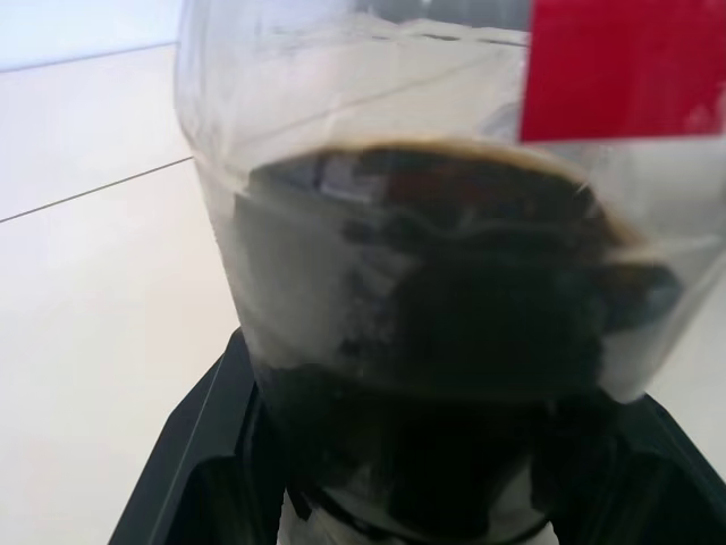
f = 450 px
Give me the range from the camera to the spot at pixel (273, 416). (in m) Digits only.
0.062
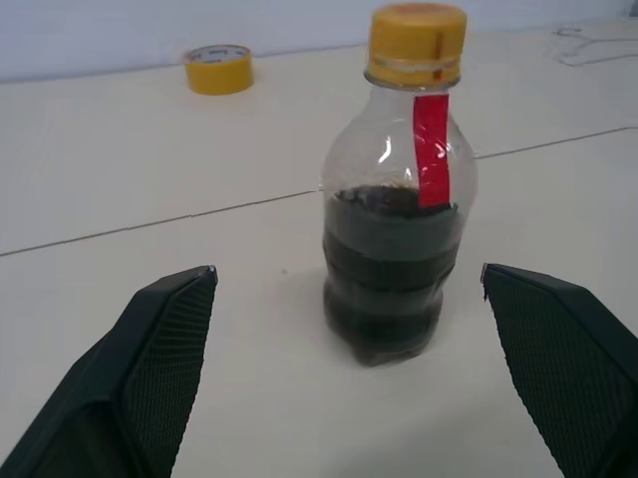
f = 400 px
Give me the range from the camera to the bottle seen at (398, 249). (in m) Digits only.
0.157
